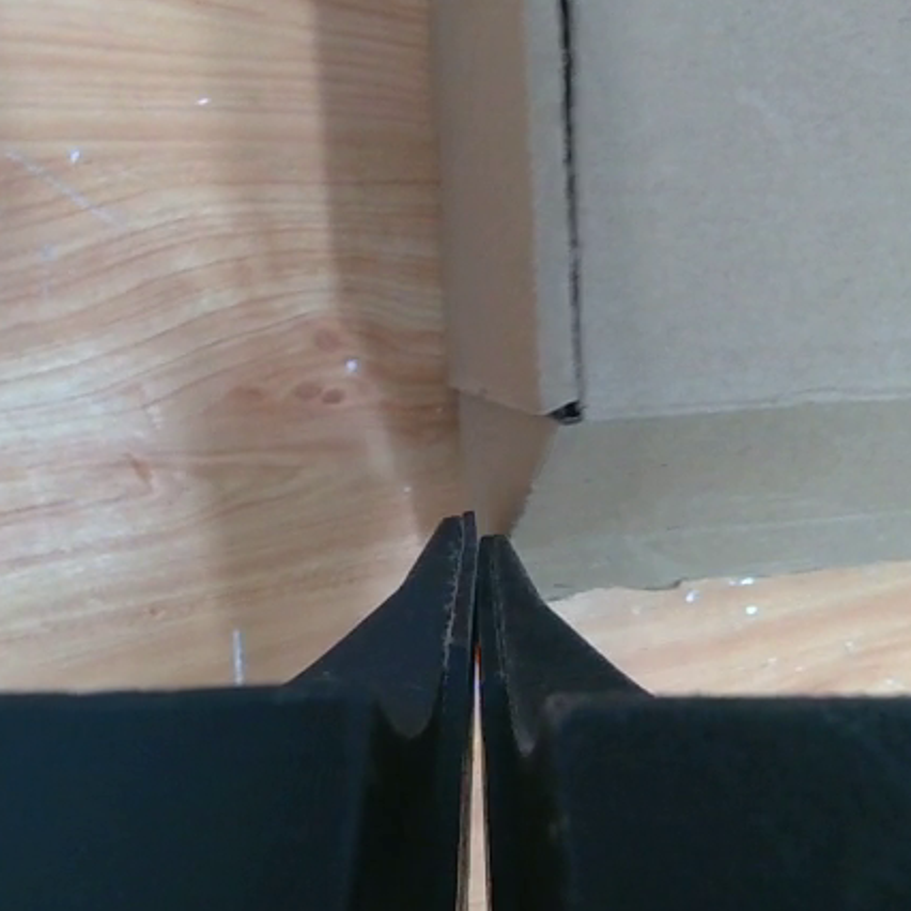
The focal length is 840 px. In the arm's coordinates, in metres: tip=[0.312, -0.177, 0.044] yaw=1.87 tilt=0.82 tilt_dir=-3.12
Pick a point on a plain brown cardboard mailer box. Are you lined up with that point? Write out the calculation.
Plain brown cardboard mailer box: at (798, 184)
Where the gripper would land if it went straight down: (436, 512)
Offset right in the picture ≈ 0.036 m
Offset up in the picture ≈ 0.059 m
Picture right, in the arm's axes = (cos(yaw), sin(yaw)) = (cos(1.87), sin(1.87)) = (-0.295, 0.956)
Picture up, in the arm's axes = (-sin(yaw), cos(yaw)) = (-0.956, -0.295)
Move = offset right × picture right + offset up × picture up = 0.036 × (-0.295, 0.956) + 0.059 × (-0.956, -0.295) = (-0.067, 0.017) m
Target = tip + move = (0.312, -0.177) + (-0.067, 0.017) = (0.245, -0.160) m
Length of the move = √((-0.067)² + 0.017²) = 0.069 m
Lined up (within 0.02 m)? 0.069 ≥ 0.02, so no
